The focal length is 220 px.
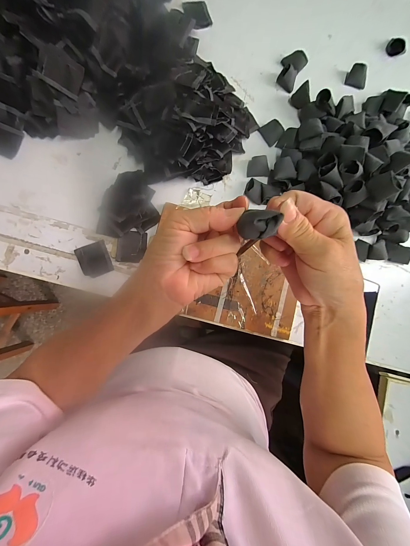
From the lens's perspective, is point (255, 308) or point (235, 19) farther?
point (235, 19)

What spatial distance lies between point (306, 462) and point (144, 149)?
493mm

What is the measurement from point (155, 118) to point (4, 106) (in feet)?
0.81

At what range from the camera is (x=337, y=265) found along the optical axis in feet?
0.53

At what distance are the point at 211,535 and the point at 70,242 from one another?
0.39 m

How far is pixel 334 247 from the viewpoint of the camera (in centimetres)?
16.0

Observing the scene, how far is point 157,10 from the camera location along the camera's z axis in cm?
37.7

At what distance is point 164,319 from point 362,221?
1.309ft

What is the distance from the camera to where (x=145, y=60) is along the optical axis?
1.209ft

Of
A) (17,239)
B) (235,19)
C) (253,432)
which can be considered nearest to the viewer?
(253,432)

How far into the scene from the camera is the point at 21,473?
0.13 m

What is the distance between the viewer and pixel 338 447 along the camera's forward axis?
0.23m

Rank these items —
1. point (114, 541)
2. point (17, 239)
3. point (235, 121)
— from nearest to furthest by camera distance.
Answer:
point (114, 541)
point (17, 239)
point (235, 121)

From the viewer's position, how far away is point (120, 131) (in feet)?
1.28

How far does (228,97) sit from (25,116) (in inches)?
13.50

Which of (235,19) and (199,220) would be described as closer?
(199,220)

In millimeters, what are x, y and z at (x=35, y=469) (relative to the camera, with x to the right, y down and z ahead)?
(-105, 122, 137)

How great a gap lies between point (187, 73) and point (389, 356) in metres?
0.63

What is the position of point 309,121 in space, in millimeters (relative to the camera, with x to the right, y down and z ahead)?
(190, -275, 400)

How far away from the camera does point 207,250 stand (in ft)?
0.56

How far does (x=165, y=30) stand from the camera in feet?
1.26

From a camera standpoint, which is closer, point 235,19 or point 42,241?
point 42,241

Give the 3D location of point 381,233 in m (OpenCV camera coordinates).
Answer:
(0.353, -0.078, 0.442)
